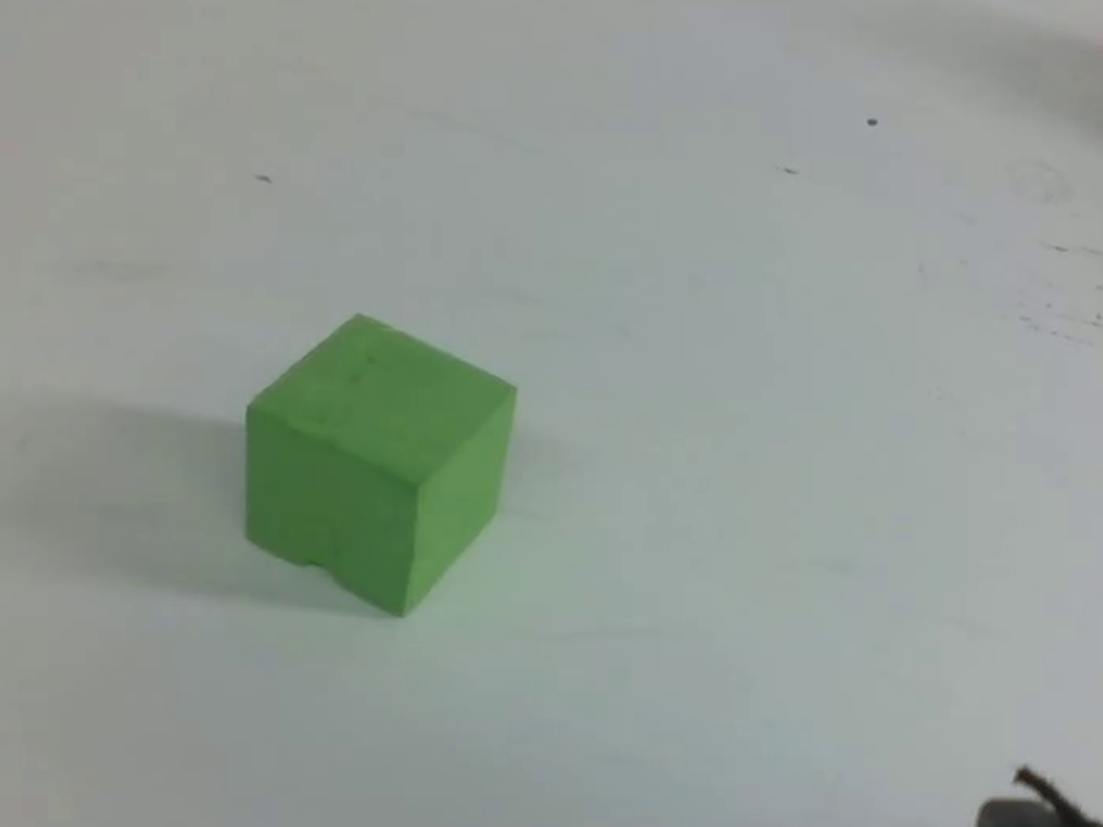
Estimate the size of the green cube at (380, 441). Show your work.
Physical span ≈ 4.7 cm
Endpoints: (317, 568), (429, 344)
Span in pixels = √((429 - 317)² + (568 - 344)²) = 250 px
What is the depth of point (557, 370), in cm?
33.1
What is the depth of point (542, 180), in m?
0.385
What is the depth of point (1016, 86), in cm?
48.3
